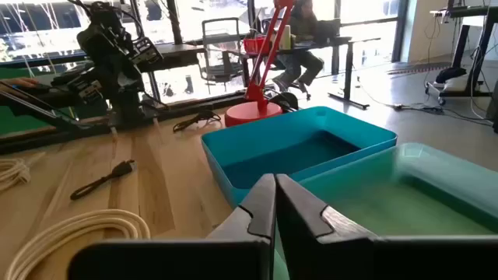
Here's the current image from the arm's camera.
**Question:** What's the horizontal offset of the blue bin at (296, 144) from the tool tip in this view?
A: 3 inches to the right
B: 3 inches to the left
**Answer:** A

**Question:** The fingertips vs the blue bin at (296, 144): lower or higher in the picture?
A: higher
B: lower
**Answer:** B

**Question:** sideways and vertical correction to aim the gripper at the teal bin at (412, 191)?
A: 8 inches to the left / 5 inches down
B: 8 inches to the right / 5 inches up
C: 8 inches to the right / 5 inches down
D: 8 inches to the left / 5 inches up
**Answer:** C

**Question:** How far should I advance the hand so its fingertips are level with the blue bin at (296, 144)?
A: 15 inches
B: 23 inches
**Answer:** A

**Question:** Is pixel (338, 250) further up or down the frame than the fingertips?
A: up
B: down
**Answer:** B

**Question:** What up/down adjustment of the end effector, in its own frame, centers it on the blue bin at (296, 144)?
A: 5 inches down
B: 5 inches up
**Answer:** A

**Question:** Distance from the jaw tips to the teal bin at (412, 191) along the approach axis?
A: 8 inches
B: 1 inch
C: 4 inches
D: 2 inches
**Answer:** A

